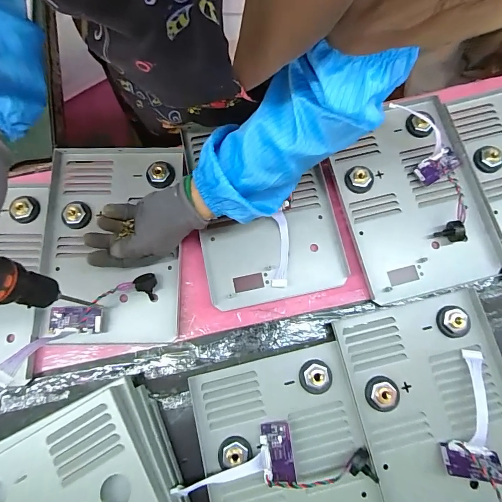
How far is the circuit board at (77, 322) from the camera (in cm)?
41.7
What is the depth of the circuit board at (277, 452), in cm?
36.5
